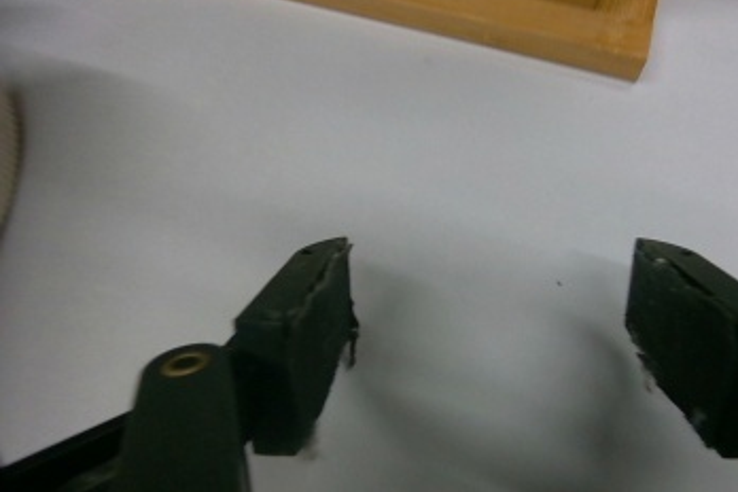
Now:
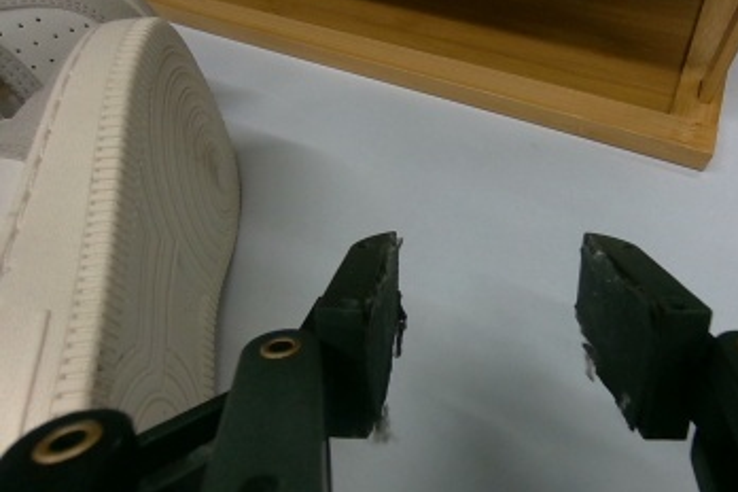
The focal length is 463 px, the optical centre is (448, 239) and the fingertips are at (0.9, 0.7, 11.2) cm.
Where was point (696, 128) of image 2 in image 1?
[627, 27]
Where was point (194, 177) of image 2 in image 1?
out of view
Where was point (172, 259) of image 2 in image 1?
out of view
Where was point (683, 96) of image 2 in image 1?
out of view
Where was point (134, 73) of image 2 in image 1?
out of view
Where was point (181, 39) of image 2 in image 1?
out of view
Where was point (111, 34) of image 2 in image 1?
out of view
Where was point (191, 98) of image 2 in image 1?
out of view
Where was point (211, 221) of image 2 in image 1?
out of view
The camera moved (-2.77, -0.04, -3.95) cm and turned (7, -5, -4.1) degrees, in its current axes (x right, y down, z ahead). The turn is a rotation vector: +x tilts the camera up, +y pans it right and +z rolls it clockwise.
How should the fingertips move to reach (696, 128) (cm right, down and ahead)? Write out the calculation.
Match in image 1: (627, 27)
Lens distortion: small
Corrected for the turn = (627, 27) rotated by (-7, 5, 4.1) degrees = (679, 100)
Shift in y = 100 - 128 = -28 px
Pixels from centre = 100 - 239 = -139 px
Depth = (focal length × move down - pixels from centre × move ahead) / shift = (463 × (-0.04) - (-139) × (-3.95)) / (-28) = (-18.52 - 549.05) / (-28) = -567.57 / (-28) = 20.3 cm
Right of the camera = (x - centre x) × depth / focal length = (696 - 448) × 20.3 / 463 = 10.9 cm
Down from the camera = (y - centre y) × depth / focal length = (128 - 239) × 20.3 / 463 = -4.9 cm
Offset = (right, down, depth) - fingertips = (10.9, -4.9, 20.3) - (0.9, 0.7, 11.2) = (10.0, -5.6, 9.1) cm
If I closed now, would that point be between the fingertips? no
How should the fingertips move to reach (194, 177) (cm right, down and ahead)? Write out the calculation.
Match in image 1: out of view, so can't triangulate
Depth ≈ 14.5 cm
Right of the camera = (x - centre x) × depth / focal length = (194 - 448) × 14.5 / 463 = -8.0 cm
Down from the camera = (y - centre y) × depth / focal length = (177 - 239) × 14.5 / 463 = -1.9 cm
Offset = (right, down, depth) - fingertips = (-8.0, -1.9, 14.5) - (0.9, 0.7, 11.2) = (-8.9, -2.6, 3.3) cm
If I closed now, would that point be between the fingertips? no
